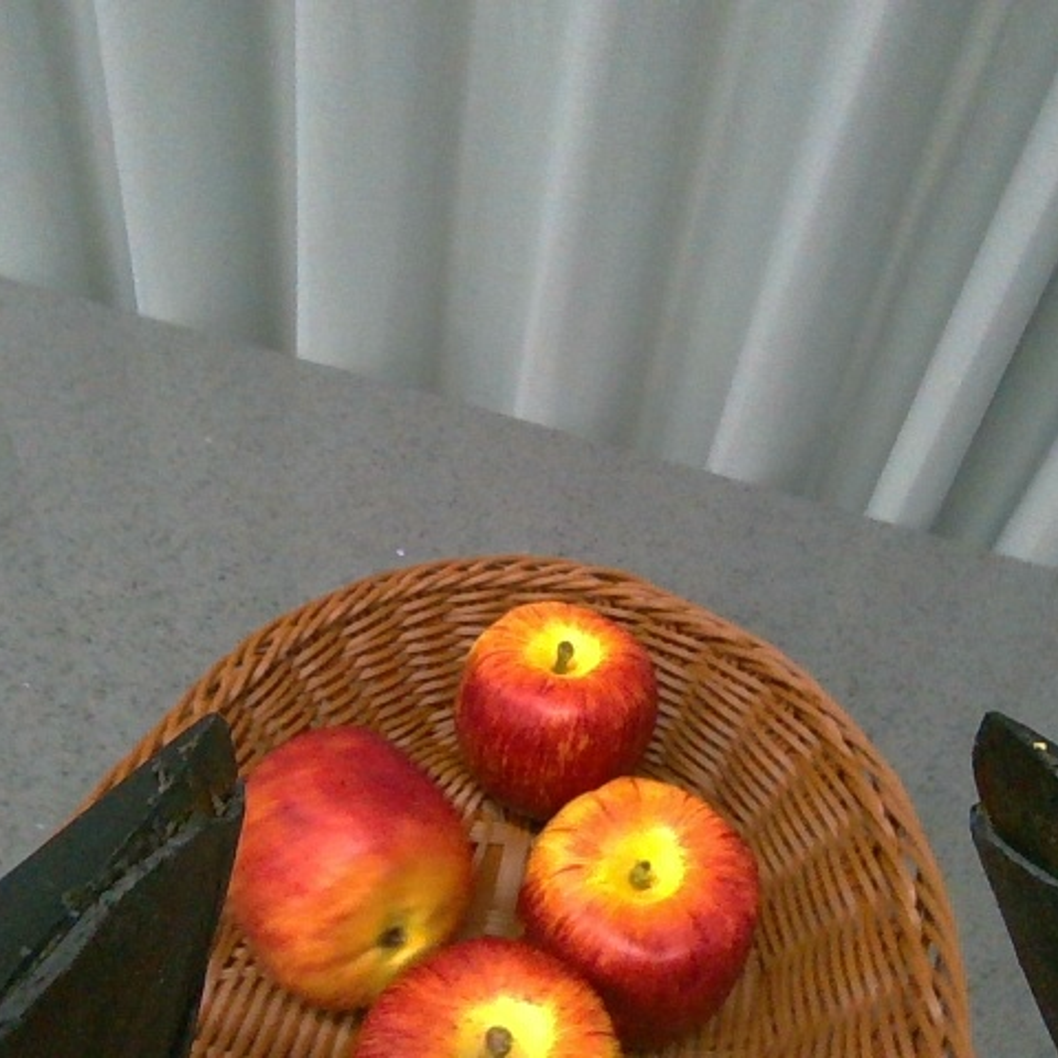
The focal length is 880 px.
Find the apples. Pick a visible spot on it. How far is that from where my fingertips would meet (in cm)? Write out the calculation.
Where the fingertips would meet: pixel (587, 727), depth ≈ 10.2 cm
Apples: pixel (556, 702), depth ≈ 28.4 cm
Forward = object depth - fingertip depth = 28.4 - 10.2 = 18.2 cm
Right of the fingertips ≈ 0.6 cm
Down from the fingertips ≈ 3.0 cm
Distance = √(forward² + right² + down²) = √(18.2² + 0.6² + 3.0²) = 18.5 cm
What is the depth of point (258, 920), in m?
0.240
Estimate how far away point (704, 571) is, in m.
0.491
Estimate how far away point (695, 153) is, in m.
0.512
